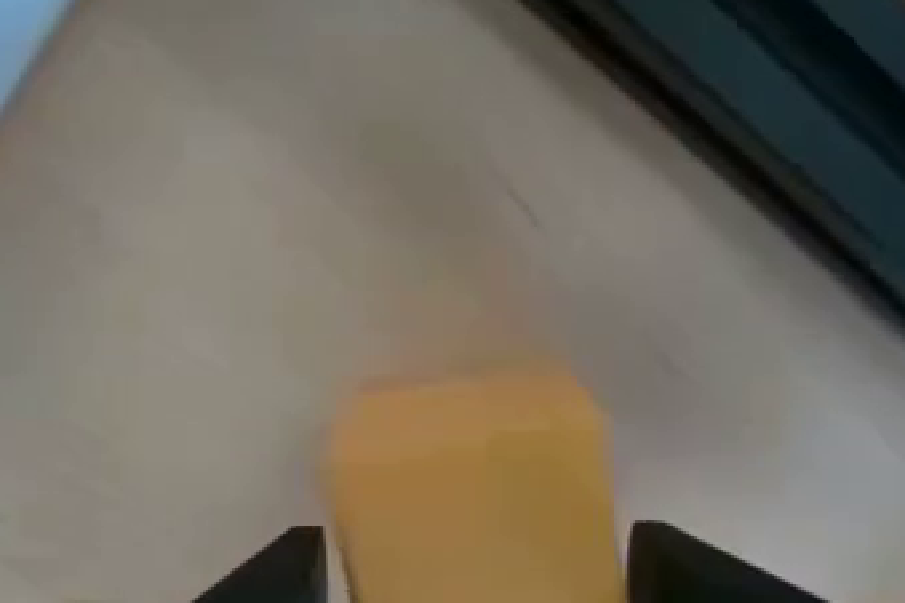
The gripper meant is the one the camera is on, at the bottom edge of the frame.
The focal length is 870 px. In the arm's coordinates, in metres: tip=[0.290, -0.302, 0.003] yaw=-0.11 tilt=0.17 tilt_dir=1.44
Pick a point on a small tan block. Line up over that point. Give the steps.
Small tan block: at (479, 529)
Going straight down, the gripper lands at: (481, 577)
Gap right in the image ≈ -0.002 m
Gap up in the image ≈ 0.010 m
Image right, in the arm's axes = (cos(yaw), sin(yaw)) = (cos(-0.11), sin(-0.11)) = (0.994, -0.110)
Image up, in the arm's axes = (-sin(yaw), cos(yaw)) = (0.110, 0.994)
Move = gap right × image right + gap up × image up = -0.002 × (0.994, -0.110) + 0.010 × (0.110, 0.994) = (-0.001, 0.010) m
New position = tip + move = (0.290, -0.302) + (-0.001, 0.010) = (0.289, -0.292) m
Distance to move = √((-0.001)² + 0.010²) = 0.010 m
Lined up before moving (within 0.02 m)? 0.010 < 0.02, so yes
